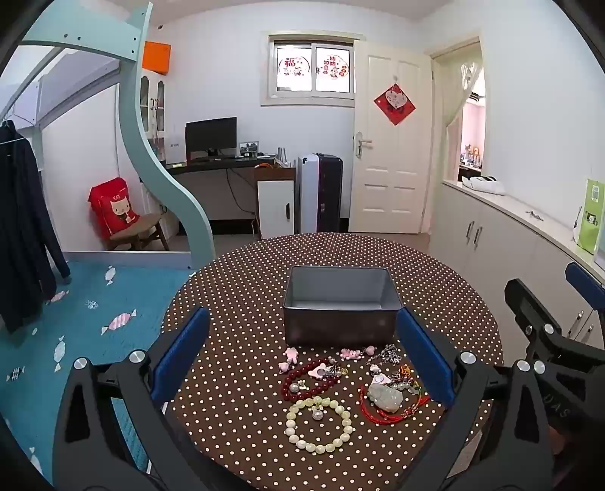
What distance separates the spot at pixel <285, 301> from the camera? Approx. 0.3 meters.
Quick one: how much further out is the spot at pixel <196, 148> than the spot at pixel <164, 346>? Approx. 1.9 meters.
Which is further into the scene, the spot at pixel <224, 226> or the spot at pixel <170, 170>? The spot at pixel <224, 226>.
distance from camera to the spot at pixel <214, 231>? Approx. 2.4 meters.
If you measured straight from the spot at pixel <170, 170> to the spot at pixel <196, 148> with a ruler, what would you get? Approx. 0.4 meters.
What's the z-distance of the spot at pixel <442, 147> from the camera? Approx. 2.0 meters.
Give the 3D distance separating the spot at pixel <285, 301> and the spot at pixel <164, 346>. Approx. 0.2 meters.
